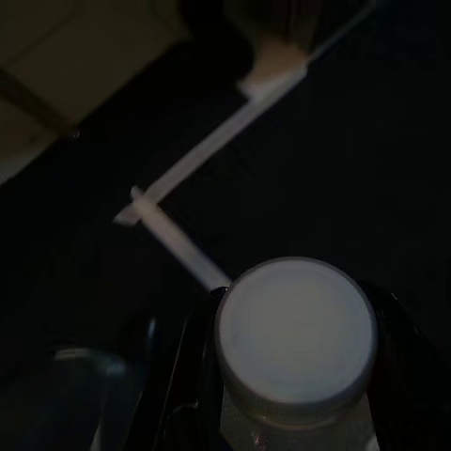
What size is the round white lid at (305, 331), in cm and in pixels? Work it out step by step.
True size ≈ 3.1 cm
Edge pixels: (218, 331), (375, 331)
Apparent size = 375 - 218 = 157 px
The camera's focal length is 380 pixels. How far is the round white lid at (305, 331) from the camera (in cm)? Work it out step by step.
Depth = focal length × true size / apparent size = 380 × 3.1 / 157 = 7.5 cm
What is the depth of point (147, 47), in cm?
75.4
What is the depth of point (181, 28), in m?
0.76
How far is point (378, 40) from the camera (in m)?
0.77
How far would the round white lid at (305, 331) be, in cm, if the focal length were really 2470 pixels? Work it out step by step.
Depth = focal length × true size / apparent size = 2470 × 3.1 / 157 = 48.8 cm
